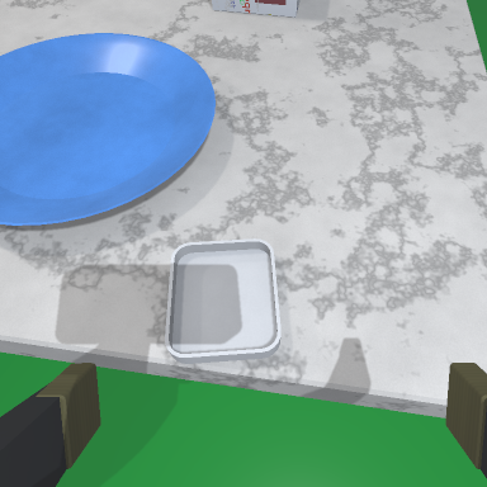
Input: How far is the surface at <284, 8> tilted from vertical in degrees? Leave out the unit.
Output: 0
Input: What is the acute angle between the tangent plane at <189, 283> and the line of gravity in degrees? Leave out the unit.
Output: 90
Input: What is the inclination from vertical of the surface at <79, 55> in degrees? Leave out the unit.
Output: 64
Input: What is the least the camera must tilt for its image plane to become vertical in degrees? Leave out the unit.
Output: 56
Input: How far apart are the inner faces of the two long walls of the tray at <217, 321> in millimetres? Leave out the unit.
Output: 52
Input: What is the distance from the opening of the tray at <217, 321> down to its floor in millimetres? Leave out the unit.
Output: 8
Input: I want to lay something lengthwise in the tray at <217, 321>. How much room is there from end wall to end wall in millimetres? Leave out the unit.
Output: 61
